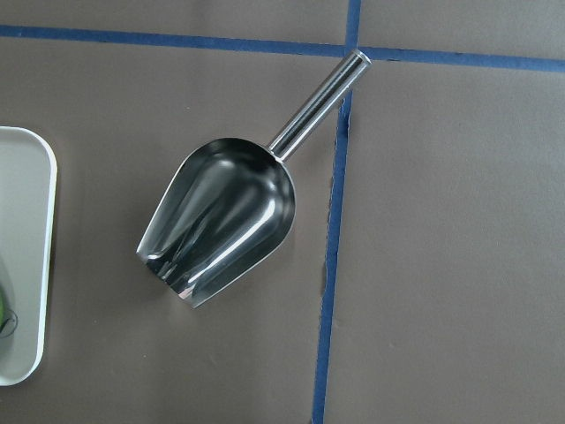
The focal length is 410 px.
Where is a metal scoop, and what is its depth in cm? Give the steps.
Pixel: (224, 212)
Edges: (158, 275), (370, 64)
Apparent span = √((370 - 158)² + (275 - 64)²) = 299 px
Real span ≈ 24.1 cm
Depth = focal length · real span / apparent span = 410 · 24.1 / 299 = 33.0 cm
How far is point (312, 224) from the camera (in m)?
0.360
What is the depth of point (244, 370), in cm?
36.6
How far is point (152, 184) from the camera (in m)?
0.366
